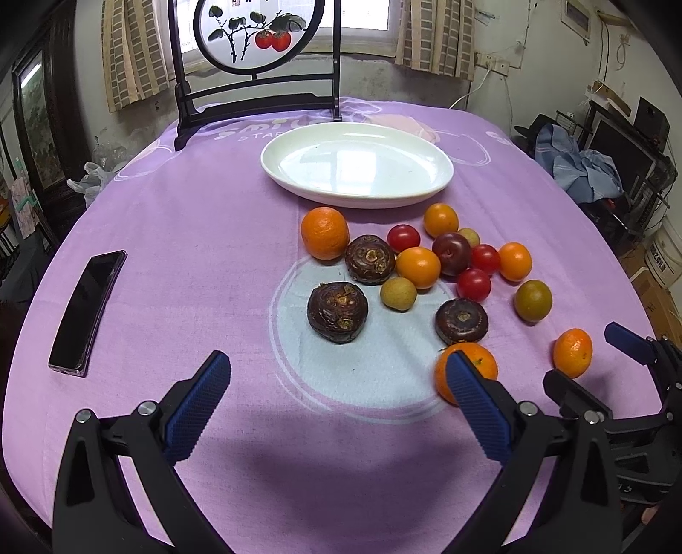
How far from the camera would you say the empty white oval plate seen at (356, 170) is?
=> About 331 millimeters.
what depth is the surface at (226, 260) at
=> About 233 millimeters.
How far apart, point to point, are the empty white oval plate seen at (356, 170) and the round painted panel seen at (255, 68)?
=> About 344 millimeters.
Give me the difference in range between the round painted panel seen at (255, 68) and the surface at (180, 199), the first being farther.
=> About 85 millimeters.
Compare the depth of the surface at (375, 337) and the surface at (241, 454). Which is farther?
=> The surface at (375, 337).
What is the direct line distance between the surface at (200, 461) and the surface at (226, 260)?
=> About 176 millimeters.
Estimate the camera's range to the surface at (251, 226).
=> About 263 millimeters.
